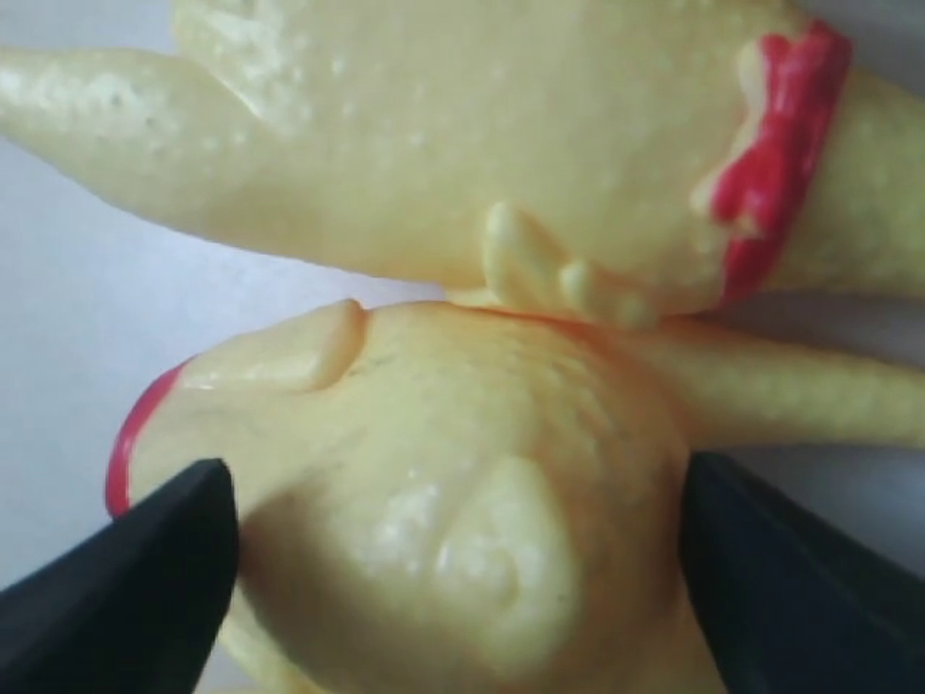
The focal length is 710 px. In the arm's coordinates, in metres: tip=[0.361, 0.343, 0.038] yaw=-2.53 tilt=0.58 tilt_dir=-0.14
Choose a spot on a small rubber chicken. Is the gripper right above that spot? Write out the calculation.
Small rubber chicken: at (614, 162)
Where the gripper would land: (456, 505)
Error right in the picture ≈ 0.026 m
Error up in the picture ≈ 0.056 m
Picture right, in the arm's axes = (cos(yaw), sin(yaw)) = (cos(-2.53), sin(-2.53)) = (-0.819, -0.574)
Picture up, in the arm's axes = (-sin(yaw), cos(yaw)) = (0.574, -0.819)
Move = error right × picture right + error up × picture up = 0.026 × (-0.819, -0.574) + 0.056 × (0.574, -0.819) = (0.011, -0.061) m
Target = tip + move = (0.361, 0.343) + (0.011, -0.061) = (0.372, 0.282) m
Length of the move = √(0.011² + (-0.061)²) = 0.062 m
Lined up (within 0.02 m)? 0.062 ≥ 0.02, so no
